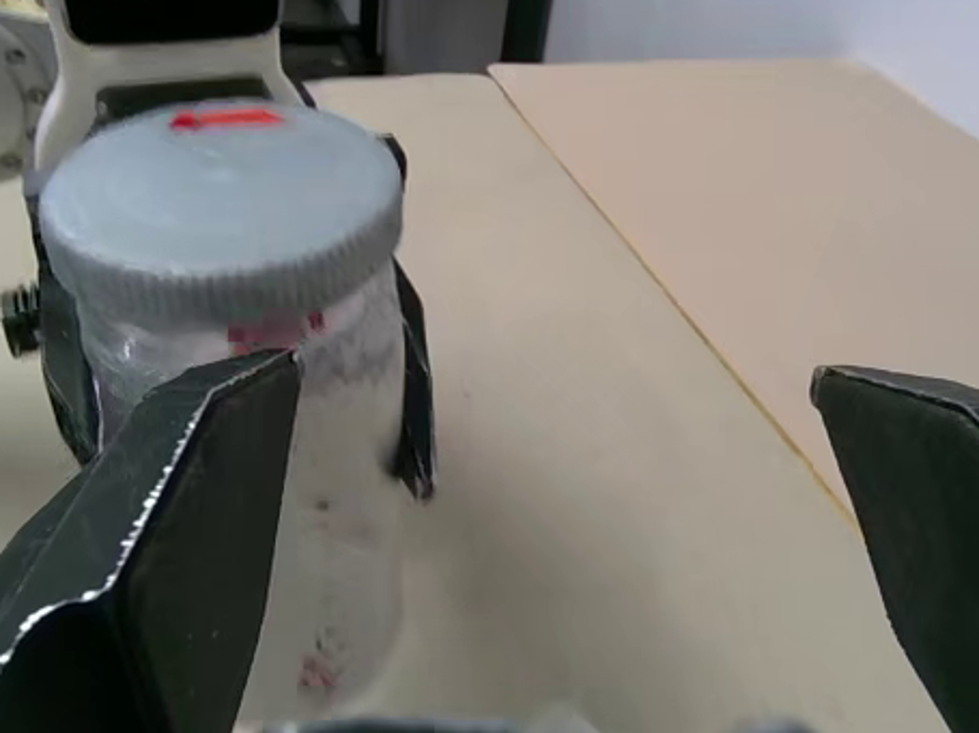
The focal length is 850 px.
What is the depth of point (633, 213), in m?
0.517
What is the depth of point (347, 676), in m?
0.159
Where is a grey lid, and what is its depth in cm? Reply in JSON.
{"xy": [224, 211], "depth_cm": 11.1}
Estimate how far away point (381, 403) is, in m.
0.132
